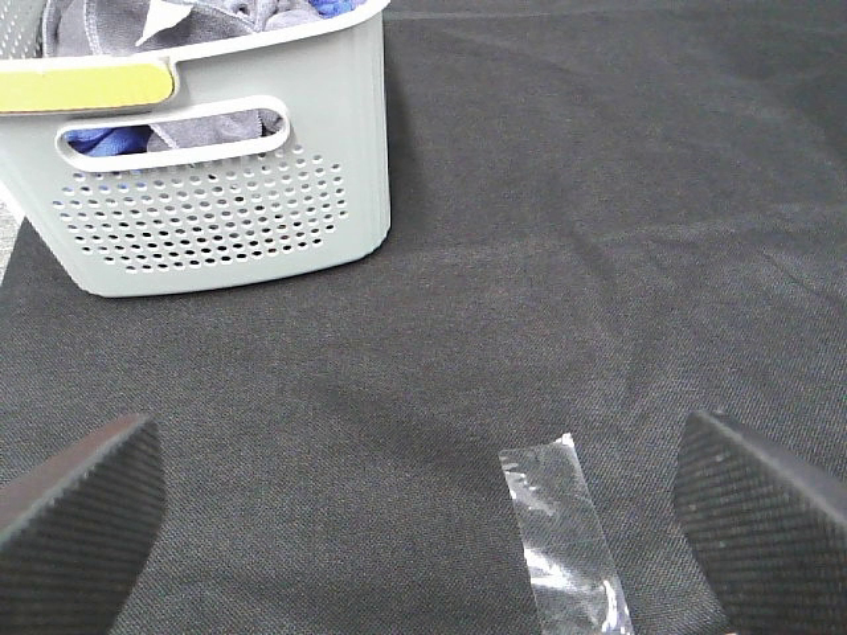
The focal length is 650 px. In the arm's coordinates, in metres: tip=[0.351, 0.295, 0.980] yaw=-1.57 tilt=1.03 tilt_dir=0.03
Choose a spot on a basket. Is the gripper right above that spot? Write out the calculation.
Basket: at (211, 224)
Spot straight below the gripper: below the image
Gap right in the image ≈ -0.136 m
Gap up in the image ≈ 0.235 m
Image right, in the arm's axes = (cos(yaw), sin(yaw)) = (cos(-1.57), sin(-1.57)) = (0.001, -1.000)
Image up, in the arm's axes = (-sin(yaw), cos(yaw)) = (1.000, 0.001)
Move = gap right · image right + gap up · image up = -0.136 · (0.001, -1.000) + 0.235 · (1.000, 0.001) = (0.235, 0.136) m
New position = tip + move = (0.351, 0.295) + (0.235, 0.136) = (0.586, 0.431) m
Length of the move = √(0.235² + 0.136²) = 0.272 m
Lined up (within 0.02 m)? 0.272 ≥ 0.02, so no
